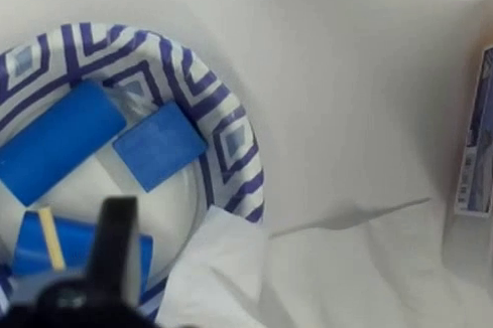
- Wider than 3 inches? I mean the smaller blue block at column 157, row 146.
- no
